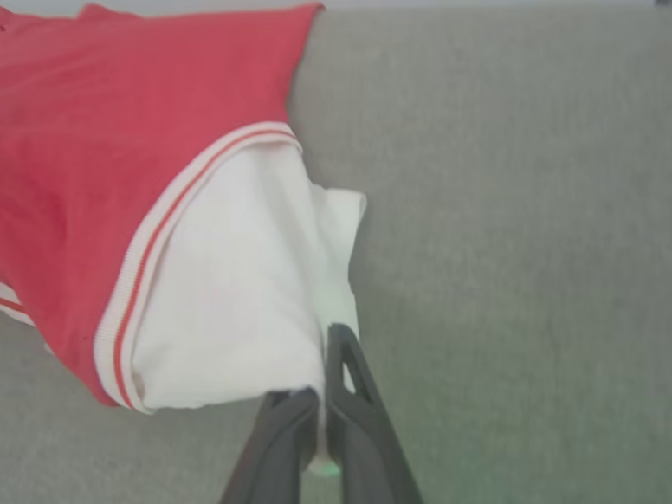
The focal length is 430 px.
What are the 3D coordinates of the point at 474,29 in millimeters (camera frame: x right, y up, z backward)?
(95, 154, -303)

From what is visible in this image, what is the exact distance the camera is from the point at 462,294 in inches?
7.87

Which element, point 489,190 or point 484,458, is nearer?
point 484,458

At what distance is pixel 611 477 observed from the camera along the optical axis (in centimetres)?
15.8

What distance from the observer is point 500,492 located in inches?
6.29

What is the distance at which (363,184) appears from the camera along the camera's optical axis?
0.24 m

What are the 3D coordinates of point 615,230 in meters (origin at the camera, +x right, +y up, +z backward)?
(0.133, 0.010, -0.210)

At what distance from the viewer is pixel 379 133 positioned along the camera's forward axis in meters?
0.26

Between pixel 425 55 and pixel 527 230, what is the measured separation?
149mm

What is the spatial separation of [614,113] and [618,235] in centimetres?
8.4

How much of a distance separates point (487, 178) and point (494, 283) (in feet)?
0.20

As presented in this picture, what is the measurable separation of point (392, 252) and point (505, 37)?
0.19 m

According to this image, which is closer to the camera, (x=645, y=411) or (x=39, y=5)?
(x=645, y=411)

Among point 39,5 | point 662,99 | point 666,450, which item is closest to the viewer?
point 666,450

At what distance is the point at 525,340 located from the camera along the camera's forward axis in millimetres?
186

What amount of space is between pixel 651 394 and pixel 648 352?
0.02 metres

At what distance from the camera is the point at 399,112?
26.7 cm

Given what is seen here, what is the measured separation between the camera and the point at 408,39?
0.31m

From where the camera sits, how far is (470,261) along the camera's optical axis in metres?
0.21

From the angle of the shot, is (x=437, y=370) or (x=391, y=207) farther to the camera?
(x=391, y=207)

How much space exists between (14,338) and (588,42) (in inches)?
15.30

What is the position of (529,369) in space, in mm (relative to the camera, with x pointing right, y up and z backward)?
(80, -49, -180)

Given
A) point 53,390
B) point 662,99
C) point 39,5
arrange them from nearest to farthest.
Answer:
point 53,390 → point 662,99 → point 39,5
